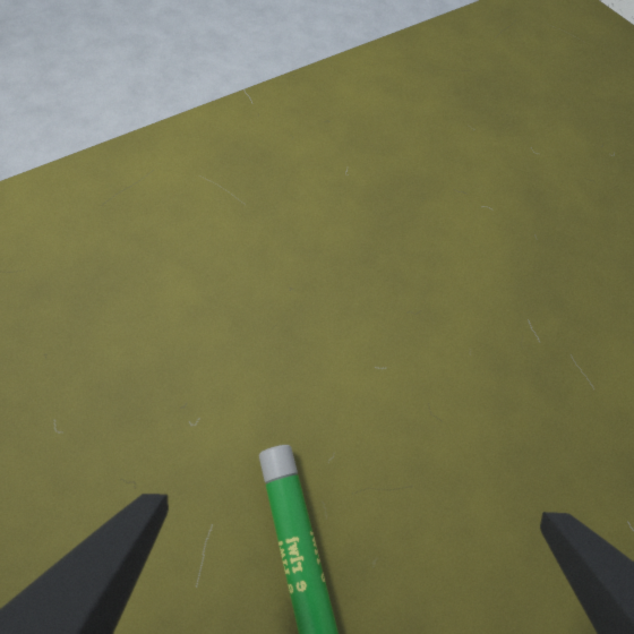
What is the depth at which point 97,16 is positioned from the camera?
1343mm

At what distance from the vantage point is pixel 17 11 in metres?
1.31

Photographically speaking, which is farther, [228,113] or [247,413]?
[228,113]

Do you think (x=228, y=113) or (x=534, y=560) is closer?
(x=534, y=560)

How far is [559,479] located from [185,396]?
0.639ft

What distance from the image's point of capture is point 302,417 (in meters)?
0.23

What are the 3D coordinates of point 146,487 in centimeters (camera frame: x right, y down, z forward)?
(-7.8, 7.8, 20.4)

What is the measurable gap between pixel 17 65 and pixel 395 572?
1557mm

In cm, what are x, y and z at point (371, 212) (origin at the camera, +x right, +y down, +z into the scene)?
(3.6, -6.8, 28.8)

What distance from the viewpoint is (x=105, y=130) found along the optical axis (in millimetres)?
1153

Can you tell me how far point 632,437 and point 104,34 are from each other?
1.61 metres

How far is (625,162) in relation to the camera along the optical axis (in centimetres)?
33.5

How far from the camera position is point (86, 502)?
7.84 inches

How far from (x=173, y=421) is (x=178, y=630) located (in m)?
0.09

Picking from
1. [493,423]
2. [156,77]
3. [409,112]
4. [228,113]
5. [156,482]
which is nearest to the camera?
[156,482]

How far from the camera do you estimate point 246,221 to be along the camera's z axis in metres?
0.27

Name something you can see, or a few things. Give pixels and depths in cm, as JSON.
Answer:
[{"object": "marker", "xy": [297, 542], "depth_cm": 18.7}]

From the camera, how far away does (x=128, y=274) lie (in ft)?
0.82
